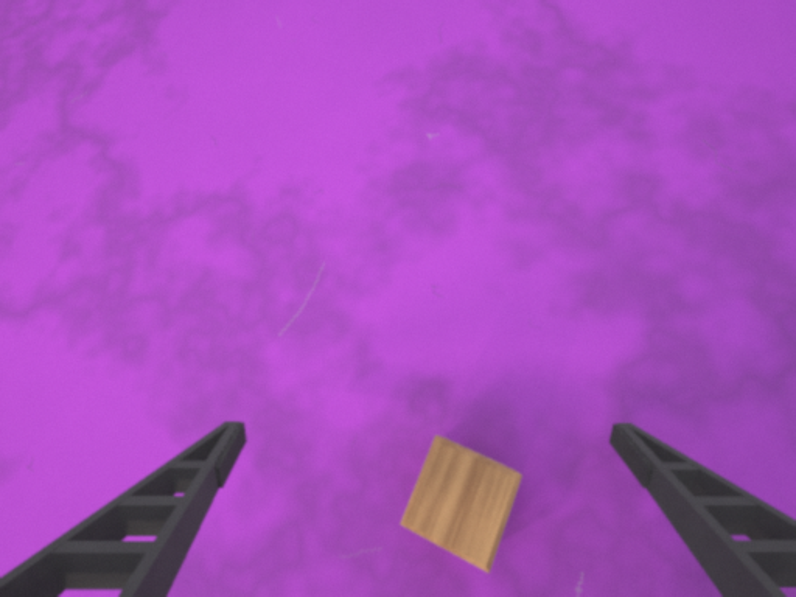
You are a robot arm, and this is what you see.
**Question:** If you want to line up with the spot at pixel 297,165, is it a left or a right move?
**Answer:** left

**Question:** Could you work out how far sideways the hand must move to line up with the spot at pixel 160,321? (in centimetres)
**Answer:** 9.3 cm left

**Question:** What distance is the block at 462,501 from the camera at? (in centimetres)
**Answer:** about 9.2 cm

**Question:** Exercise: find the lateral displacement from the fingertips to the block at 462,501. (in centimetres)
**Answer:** 0.6 cm right

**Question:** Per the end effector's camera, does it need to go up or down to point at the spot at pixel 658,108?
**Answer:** up

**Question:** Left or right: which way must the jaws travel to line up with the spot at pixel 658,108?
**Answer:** right

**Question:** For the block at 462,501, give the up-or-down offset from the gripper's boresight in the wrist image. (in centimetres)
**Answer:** 0.7 cm down

